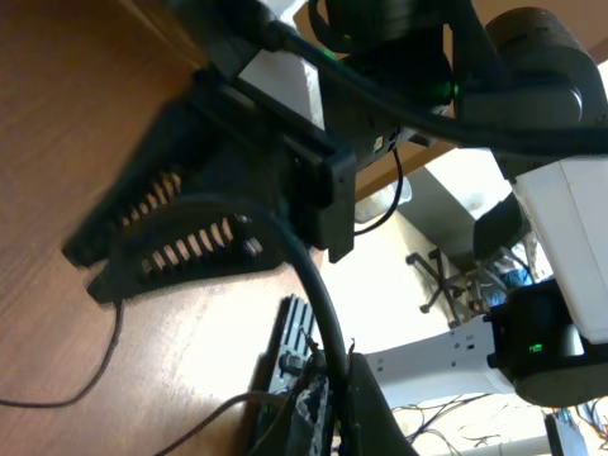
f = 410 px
Of the point at [38, 426] and the point at [447, 171], the lower depth value goes to the point at [38, 426].
Straight-line distance, the point at [607, 42] to the point at [219, 346]: 78.2 centimeters.
The distance between the lens and the point at [65, 376] is 46.2 centimeters.
The segment joining the point at [136, 100] and the point at [447, 171] has a length of 252.8 centimeters.
The z-distance from the camera to the point at [136, 100] is 70.3 centimeters.
The point at [607, 42] is at a depth of 62.8 centimeters.
